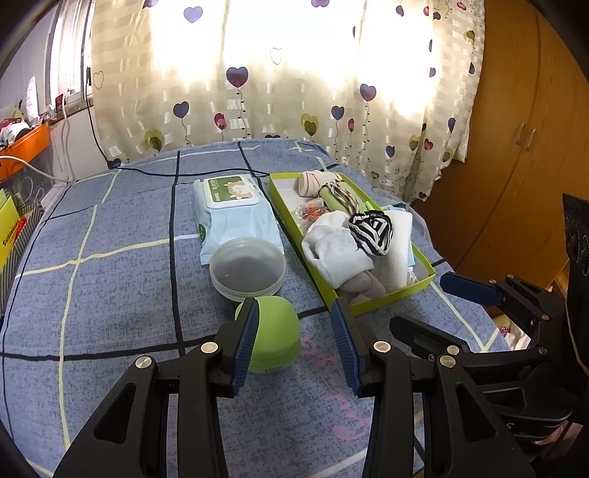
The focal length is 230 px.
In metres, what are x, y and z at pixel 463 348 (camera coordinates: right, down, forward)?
(0.087, 0.052, 0.082)

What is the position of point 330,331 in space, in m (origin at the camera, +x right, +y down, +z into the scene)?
(0.039, 0.088, 0.223)

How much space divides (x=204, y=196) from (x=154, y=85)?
41.5 centimetres

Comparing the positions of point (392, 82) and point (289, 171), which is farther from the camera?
point (392, 82)

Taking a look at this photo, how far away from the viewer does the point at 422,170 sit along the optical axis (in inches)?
32.71

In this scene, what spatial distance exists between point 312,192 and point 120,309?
0.343 meters

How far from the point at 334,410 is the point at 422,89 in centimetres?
96.7

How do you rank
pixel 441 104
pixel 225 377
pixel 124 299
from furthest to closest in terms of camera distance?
pixel 441 104 → pixel 124 299 → pixel 225 377

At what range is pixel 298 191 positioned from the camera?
1.368 feet

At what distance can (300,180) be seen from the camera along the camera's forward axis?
0.391 metres

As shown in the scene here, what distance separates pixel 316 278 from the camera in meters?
0.259

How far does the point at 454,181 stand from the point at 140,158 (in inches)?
46.06

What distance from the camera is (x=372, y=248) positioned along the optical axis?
229 millimetres

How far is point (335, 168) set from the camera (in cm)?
49.0

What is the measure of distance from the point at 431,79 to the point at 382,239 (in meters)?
0.828

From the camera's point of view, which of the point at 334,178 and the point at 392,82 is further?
the point at 392,82

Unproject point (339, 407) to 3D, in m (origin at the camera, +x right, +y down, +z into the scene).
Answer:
(0.041, 0.144, 0.161)

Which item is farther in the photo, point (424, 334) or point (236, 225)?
point (236, 225)

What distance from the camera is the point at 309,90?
1.806 feet

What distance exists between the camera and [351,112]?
2.095ft

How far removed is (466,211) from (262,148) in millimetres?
869

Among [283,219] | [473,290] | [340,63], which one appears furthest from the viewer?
[340,63]

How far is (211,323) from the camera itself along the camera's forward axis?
21.0 centimetres
